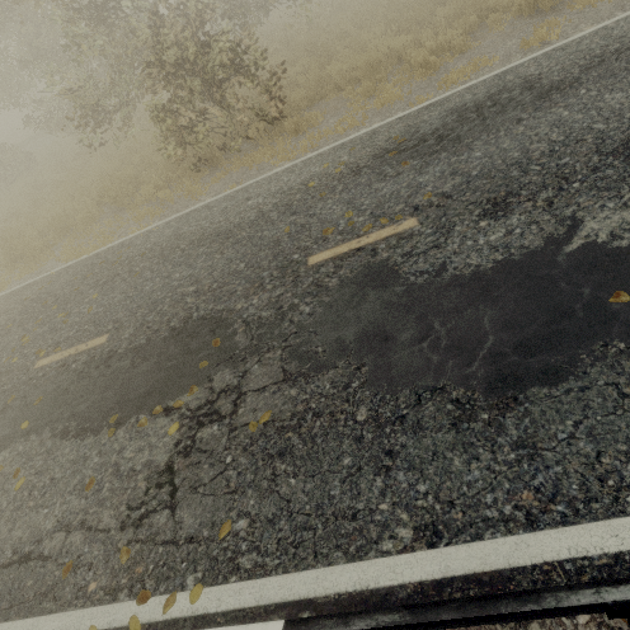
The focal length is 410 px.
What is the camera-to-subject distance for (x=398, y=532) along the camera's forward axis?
3063 millimetres

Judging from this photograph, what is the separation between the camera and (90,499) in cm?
465

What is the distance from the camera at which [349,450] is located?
3.60 metres

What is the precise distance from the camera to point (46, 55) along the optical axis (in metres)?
15.5

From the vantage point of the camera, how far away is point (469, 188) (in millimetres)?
5010

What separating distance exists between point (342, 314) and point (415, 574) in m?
2.54

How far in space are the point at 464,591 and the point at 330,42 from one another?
15485 mm

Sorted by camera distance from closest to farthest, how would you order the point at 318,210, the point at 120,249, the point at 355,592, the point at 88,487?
the point at 355,592 < the point at 88,487 < the point at 318,210 < the point at 120,249

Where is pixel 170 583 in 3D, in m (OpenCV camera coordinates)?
(-1.21, 2.27, 3.66)

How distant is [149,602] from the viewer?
365cm

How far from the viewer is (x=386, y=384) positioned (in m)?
3.82

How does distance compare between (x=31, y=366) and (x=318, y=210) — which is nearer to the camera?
(x=318, y=210)

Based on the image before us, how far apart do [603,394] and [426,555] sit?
68.7 inches

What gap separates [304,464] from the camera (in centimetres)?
373

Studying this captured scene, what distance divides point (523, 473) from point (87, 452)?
15.8ft

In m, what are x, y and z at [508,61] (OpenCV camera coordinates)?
(3.69, -4.83, 7.28)

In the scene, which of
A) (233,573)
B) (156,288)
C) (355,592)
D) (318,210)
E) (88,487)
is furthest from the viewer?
(156,288)

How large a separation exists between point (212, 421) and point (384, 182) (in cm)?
411

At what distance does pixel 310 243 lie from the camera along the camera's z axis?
229 inches

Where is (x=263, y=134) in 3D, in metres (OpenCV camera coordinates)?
(-1.25, -4.50, 9.90)

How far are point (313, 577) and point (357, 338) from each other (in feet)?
6.93

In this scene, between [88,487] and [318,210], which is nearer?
[88,487]
